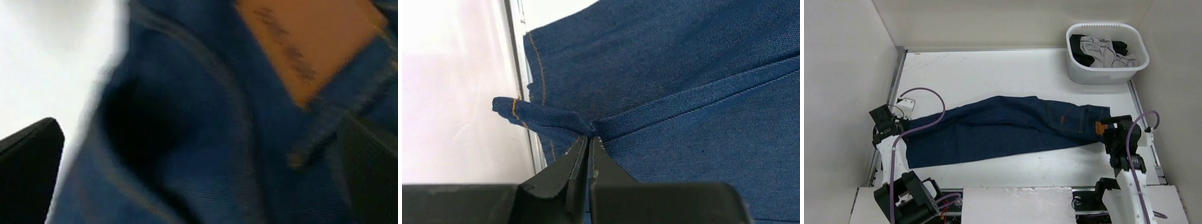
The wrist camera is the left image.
Q1. In which direction and by how much should the end effector translate sideways to align with the waistband at x=308, y=12? I need it in millimeters. No need to be exact.
A1. Right by 48 millimetres.

Q2. The waistband at x=308, y=12: still ahead of the fingertips after they advance 40 millimetres in the direction they face?
A2. Yes.

